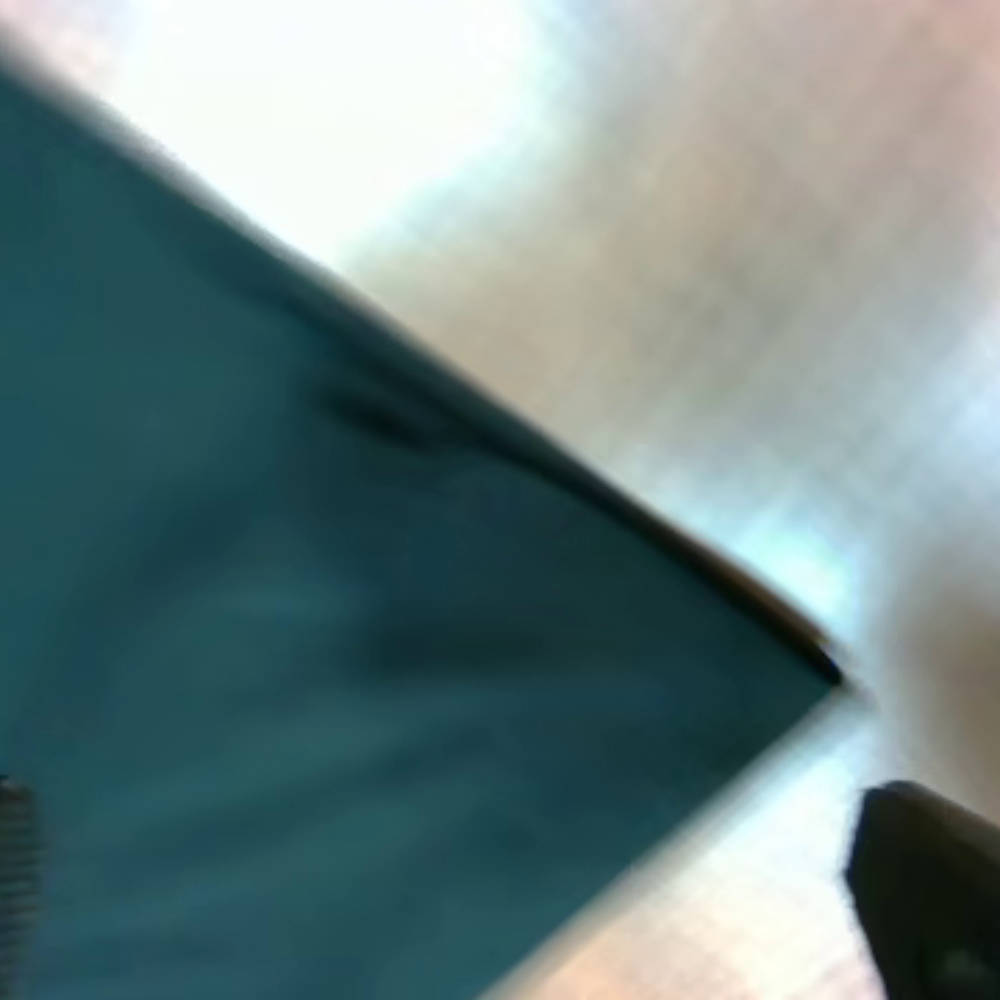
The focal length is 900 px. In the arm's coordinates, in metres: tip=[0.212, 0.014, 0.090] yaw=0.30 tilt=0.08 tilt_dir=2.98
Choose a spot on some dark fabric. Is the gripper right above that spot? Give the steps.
Dark fabric: pixel (43, 512)
Where the gripper would land: (483, 476)
Error right in the image ≈ -0.100 m
Error up in the image ≈ -0.013 m
Image right, in the arm's axes = (cos(yaw), sin(yaw)) = (cos(0.30), sin(0.30)) = (0.955, 0.296)
Image up, in the arm's axes = (-sin(yaw), cos(yaw)) = (-0.296, 0.955)
Move = error right · image right + error up · image up = -0.100 · (0.955, 0.296) + (-0.013) · (-0.296, 0.955) = (-0.092, -0.042) m
Goal = tip + move = (0.212, 0.014) + (-0.092, -0.042) = (0.120, -0.028) m
Length of the move = √((-0.092)² + (-0.042)²) = 0.101 m
Lined up (within 0.02 m)? 0.101 ≥ 0.02, so no
